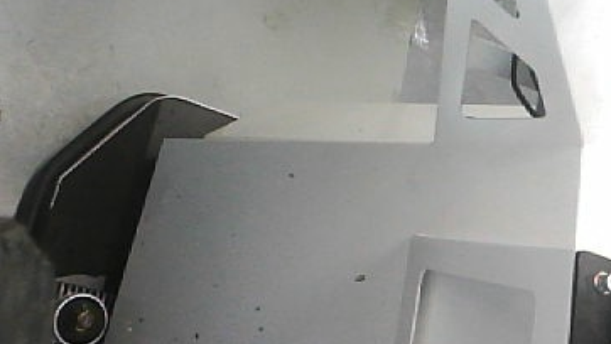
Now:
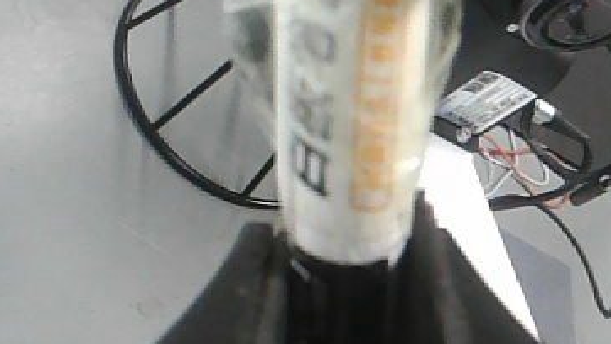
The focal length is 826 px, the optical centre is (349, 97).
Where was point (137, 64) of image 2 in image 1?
out of view
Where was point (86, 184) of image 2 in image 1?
out of view
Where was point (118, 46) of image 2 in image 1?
out of view
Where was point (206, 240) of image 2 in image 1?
out of view
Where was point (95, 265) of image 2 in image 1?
out of view
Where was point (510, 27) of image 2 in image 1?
out of view
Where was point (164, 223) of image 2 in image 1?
out of view
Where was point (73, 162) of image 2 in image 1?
out of view
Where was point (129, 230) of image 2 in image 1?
out of view
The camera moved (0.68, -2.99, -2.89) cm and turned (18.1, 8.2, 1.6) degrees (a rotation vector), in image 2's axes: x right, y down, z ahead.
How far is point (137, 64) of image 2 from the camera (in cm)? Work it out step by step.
Match in image 1: out of view, so can't triangulate
Estimated depth ~ 134.1 cm
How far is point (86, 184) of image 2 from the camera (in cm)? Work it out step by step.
Match in image 1: out of view, so can't triangulate
Estimated depth ~ 117.9 cm
